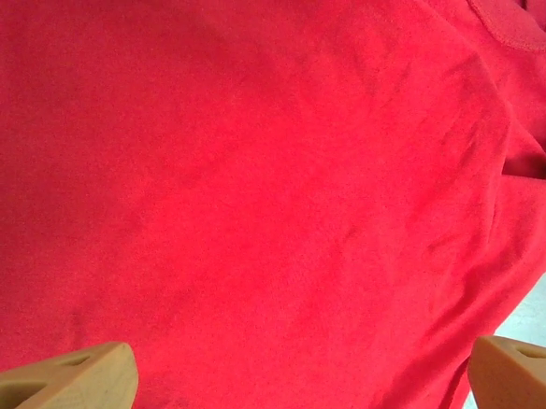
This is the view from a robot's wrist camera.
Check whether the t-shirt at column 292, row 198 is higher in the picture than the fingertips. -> Yes.
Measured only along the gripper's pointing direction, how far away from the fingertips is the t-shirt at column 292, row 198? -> That'd be 0.107 m.
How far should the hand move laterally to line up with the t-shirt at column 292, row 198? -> 0.003 m left, roughly.
